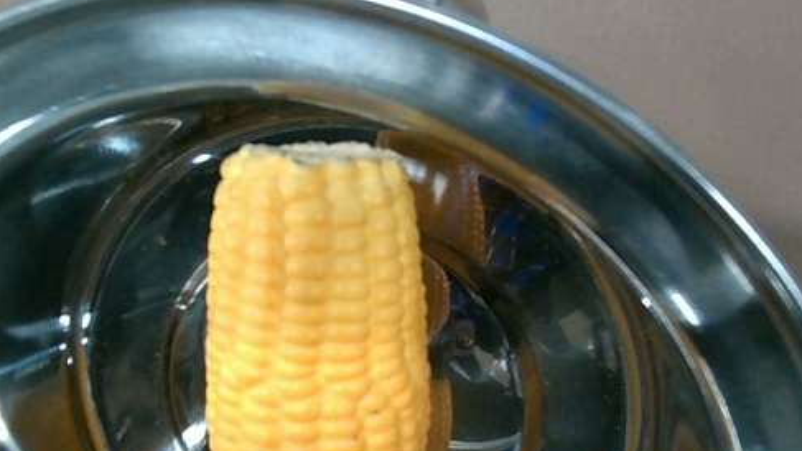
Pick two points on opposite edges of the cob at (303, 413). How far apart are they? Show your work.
True size ~ 4.2 cm
Edge pixels: (208, 413), (428, 413)
Apparent size = 428 - 208 = 220 px
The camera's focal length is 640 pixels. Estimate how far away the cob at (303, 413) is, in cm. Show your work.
Depth = focal length * true size / apparent size = 640 * 4.2 / 220 = 12.2 cm
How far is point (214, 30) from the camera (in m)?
0.114
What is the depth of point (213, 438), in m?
0.125
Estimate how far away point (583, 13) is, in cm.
20.8
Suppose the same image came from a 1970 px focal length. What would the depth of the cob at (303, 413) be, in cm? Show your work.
Depth = focal length * true size / apparent size = 1970 * 4.2 / 220 = 37.6 cm
